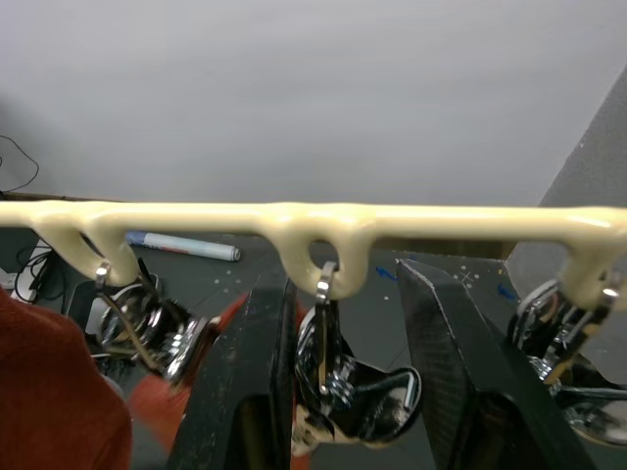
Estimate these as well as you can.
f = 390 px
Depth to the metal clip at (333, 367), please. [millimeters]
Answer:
Roughly 86 mm.
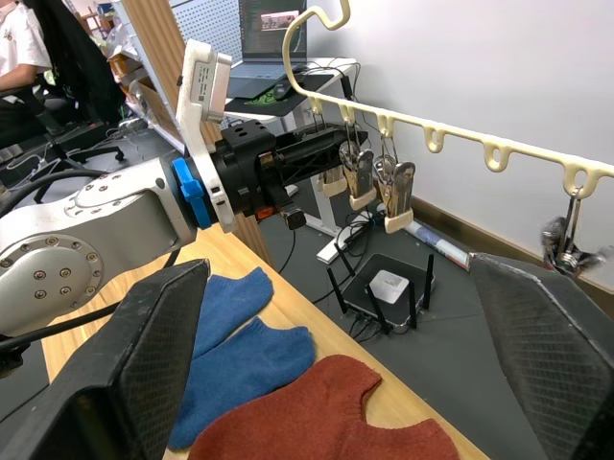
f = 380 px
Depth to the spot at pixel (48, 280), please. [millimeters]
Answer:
Roughly 210 mm.
